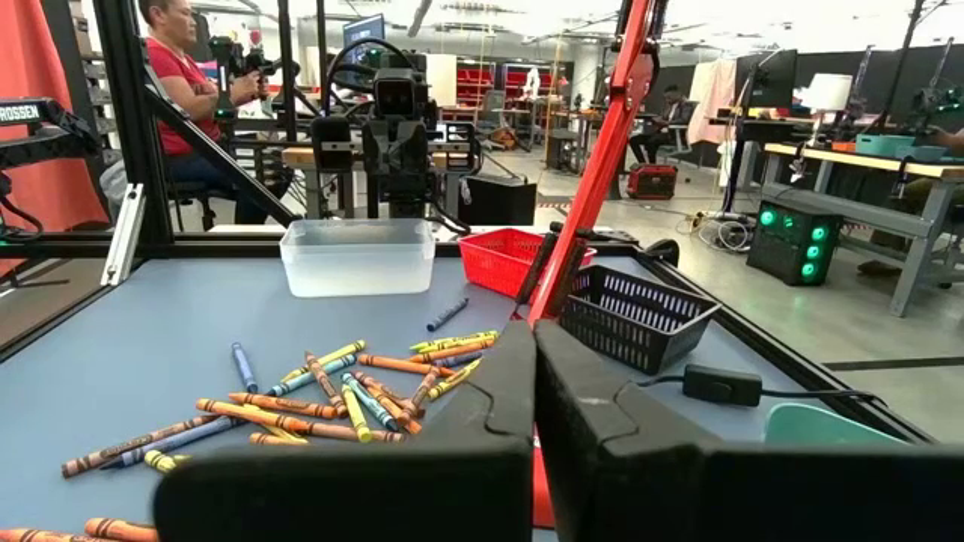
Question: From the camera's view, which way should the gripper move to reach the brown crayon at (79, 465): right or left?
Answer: Left.

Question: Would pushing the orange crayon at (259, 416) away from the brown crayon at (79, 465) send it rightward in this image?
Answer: Yes.

